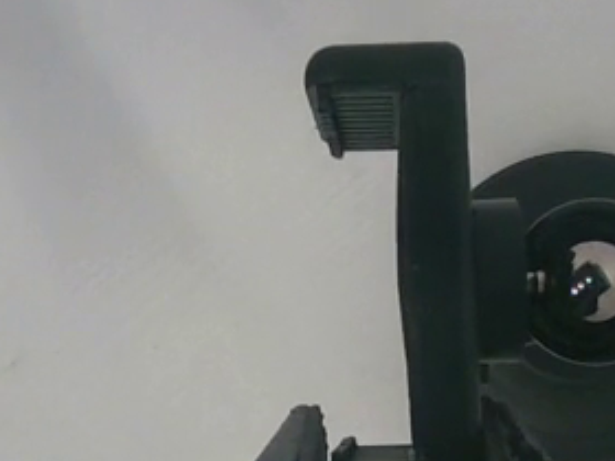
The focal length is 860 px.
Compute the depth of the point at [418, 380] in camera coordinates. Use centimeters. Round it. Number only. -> 12
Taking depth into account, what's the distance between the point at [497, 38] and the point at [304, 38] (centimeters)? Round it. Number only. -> 8
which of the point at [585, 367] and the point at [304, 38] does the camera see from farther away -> point at [304, 38]
